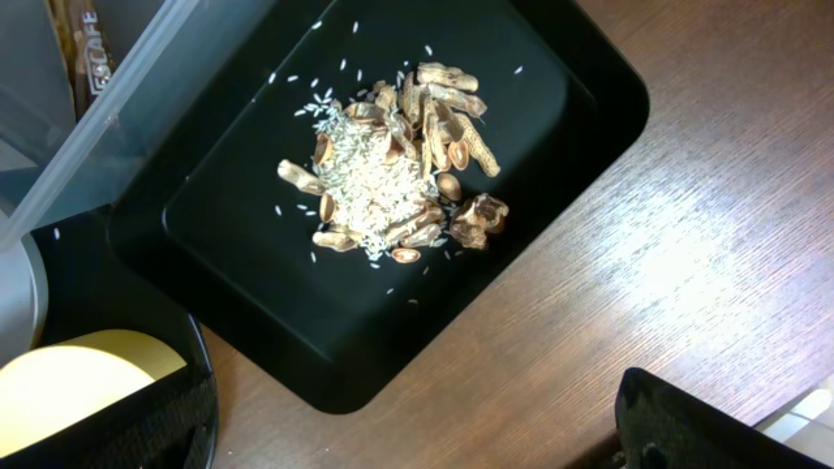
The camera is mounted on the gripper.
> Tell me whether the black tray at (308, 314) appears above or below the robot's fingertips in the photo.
above
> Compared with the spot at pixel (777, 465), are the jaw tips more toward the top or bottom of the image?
top
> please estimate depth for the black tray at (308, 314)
approximately 29.4 cm
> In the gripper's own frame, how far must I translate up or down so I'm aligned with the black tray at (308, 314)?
down by 10.2 cm
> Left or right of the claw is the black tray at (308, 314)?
left
